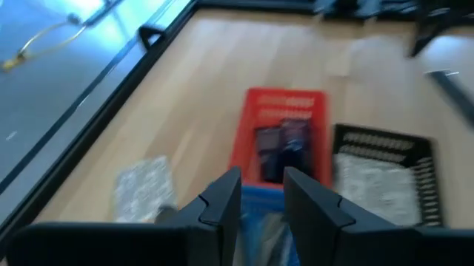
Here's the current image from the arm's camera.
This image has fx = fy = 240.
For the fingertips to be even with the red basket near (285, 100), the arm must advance 25.3 cm.
